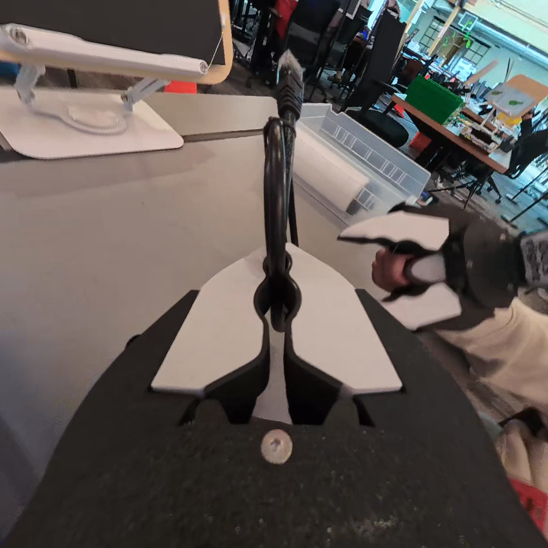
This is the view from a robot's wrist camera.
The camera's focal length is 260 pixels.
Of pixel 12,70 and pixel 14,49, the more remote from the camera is pixel 12,70.
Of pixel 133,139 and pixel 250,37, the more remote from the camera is pixel 250,37.
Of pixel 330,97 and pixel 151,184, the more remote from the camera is pixel 330,97.
